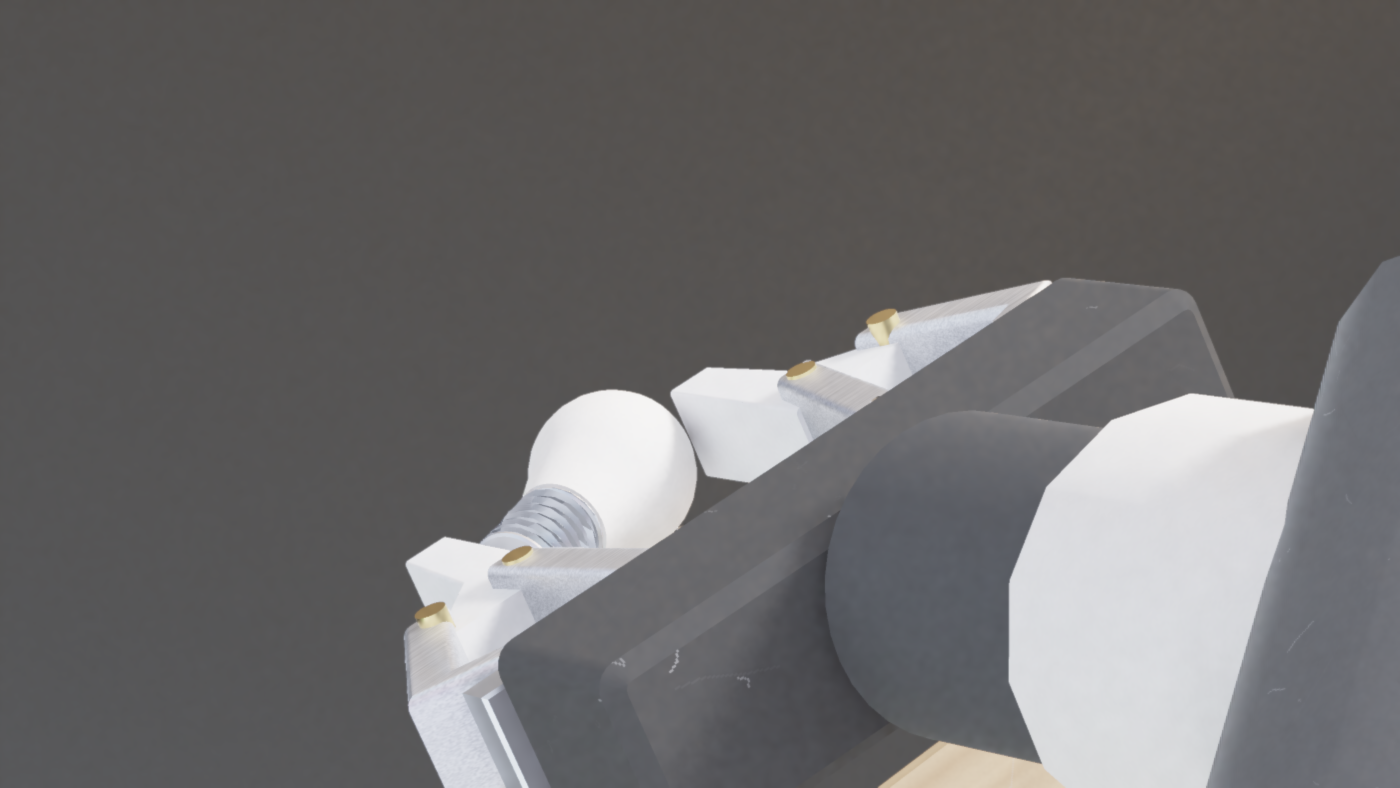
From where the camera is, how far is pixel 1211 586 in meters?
0.66

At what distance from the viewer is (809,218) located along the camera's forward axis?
6.357 ft

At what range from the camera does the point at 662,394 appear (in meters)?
1.90

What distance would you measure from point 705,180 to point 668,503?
112.1 cm

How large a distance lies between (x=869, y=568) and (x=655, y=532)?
0.10 meters

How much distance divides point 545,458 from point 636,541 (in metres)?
0.02

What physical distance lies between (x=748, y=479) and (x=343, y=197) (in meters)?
1.12

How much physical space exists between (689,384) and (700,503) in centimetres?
105.0

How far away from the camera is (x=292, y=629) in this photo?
6.109 feet

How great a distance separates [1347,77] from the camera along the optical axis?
1964 millimetres

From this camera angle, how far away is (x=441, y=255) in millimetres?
1931

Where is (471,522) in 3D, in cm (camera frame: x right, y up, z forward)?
(-7.4, -4.1, 188.1)

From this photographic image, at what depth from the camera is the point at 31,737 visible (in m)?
1.84

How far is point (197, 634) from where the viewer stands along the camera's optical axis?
186.1 cm

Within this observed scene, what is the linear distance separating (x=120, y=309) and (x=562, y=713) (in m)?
1.20

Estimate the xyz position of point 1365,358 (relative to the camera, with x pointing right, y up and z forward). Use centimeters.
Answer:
(7.4, 0.4, 64.8)

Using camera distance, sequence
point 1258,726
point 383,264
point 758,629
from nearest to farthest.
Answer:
point 1258,726 → point 758,629 → point 383,264

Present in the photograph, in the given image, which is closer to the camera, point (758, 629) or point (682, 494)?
point (758, 629)

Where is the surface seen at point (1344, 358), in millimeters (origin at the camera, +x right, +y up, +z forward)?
(72, 4, 656)

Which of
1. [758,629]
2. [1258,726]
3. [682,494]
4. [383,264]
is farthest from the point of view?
[383,264]

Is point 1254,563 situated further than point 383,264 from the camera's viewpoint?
No

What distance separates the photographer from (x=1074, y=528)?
0.69 m
